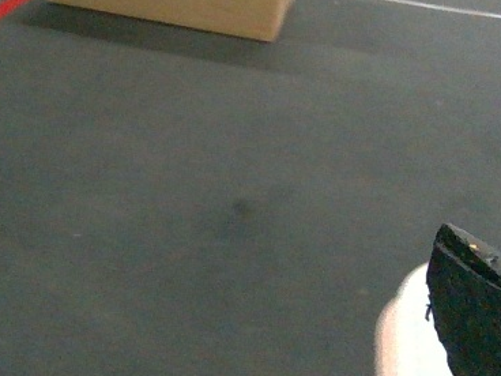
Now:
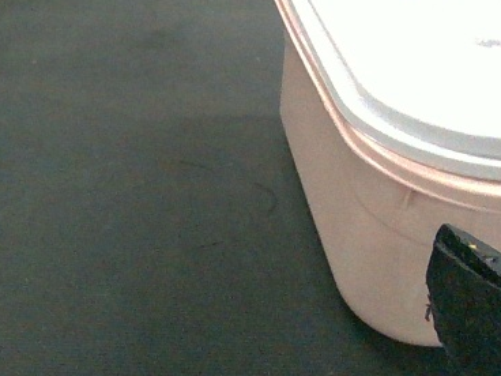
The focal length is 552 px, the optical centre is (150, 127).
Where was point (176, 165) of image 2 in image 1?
out of view
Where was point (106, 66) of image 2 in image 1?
[160, 261]
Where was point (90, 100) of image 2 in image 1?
[119, 332]
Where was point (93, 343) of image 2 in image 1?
out of view
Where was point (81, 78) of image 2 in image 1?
[121, 281]
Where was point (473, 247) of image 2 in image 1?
on the gripper
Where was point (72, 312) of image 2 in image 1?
out of view
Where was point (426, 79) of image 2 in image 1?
out of view
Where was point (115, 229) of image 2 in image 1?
out of view
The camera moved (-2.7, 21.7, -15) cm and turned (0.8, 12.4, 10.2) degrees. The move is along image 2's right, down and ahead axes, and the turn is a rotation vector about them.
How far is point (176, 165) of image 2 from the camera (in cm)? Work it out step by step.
Match in image 1: out of view, so can't triangulate
Depth ≈ 48.6 cm
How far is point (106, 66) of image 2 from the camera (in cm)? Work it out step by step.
Match in image 1: (160, 261)
Lens distortion: small
Corrected for the turn = (160, 261) rotated by (-0.8, -12.4, -10.2) degrees = (65, 278)
Shift in y = 278 − 66 = 212 px
Pixels from centre = 278 − 127 = 151 px
Depth = (focal length × move down − pixels from centre × move ahead) / shift = (552 × 21.7 − 151 × (-15)) / 212 = (11978.4 − (-2265)) / 212 = 14243.4 / 212 = 67.2 cm
